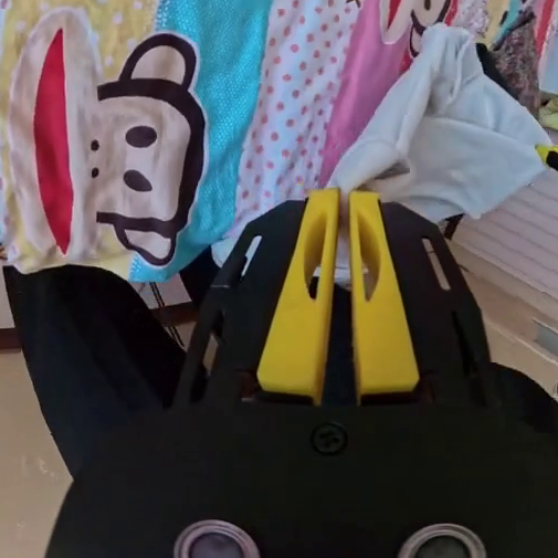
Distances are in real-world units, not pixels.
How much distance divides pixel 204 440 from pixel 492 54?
29.76 inches

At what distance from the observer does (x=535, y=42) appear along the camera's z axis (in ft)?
1.62

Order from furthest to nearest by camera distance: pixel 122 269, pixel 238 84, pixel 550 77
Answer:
1. pixel 550 77
2. pixel 122 269
3. pixel 238 84

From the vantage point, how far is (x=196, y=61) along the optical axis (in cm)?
21.1

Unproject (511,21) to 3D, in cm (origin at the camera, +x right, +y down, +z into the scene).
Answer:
(51.8, -56.4, 40.2)

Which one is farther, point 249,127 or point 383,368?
point 249,127

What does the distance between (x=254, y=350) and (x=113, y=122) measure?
0.22 meters

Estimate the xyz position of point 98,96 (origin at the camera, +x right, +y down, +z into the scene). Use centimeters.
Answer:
(-13.9, -12.0, 18.4)

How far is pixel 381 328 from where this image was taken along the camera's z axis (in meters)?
0.07

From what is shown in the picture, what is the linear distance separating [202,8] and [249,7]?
4.8 cm

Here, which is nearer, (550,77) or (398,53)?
(398,53)

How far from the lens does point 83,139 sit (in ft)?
0.64

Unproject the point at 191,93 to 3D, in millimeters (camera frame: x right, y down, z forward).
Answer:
(-79, -147, 225)

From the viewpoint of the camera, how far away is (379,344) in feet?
0.24

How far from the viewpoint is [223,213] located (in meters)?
0.31

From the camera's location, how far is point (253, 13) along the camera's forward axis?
21.1 centimetres

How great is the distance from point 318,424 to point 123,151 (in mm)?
242

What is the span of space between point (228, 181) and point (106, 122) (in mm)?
128

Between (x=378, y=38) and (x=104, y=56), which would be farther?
(x=378, y=38)

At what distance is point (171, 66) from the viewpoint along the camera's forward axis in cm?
20.3

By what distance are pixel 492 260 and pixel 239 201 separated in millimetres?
2558

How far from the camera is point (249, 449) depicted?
5.6cm

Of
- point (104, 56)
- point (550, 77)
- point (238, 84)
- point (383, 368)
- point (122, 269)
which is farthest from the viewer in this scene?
point (550, 77)
